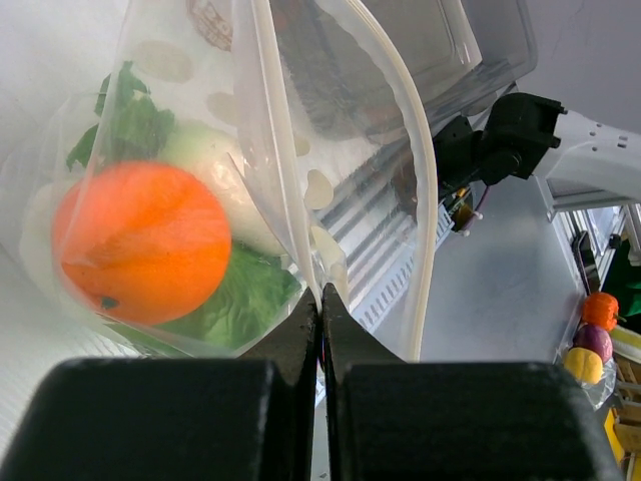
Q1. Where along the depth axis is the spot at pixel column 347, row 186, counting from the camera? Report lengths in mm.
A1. 438 millimeters

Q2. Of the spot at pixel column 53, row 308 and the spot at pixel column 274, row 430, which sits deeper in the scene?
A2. The spot at pixel column 53, row 308

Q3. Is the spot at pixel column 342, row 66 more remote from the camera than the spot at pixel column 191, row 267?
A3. Yes

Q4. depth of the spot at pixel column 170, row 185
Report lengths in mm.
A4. 209 millimeters

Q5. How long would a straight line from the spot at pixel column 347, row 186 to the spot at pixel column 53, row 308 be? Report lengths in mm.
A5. 293 millimeters

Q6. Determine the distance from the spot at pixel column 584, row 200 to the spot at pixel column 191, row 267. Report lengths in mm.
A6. 797 millimeters

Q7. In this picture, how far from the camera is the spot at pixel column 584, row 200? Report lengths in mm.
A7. 750 millimeters

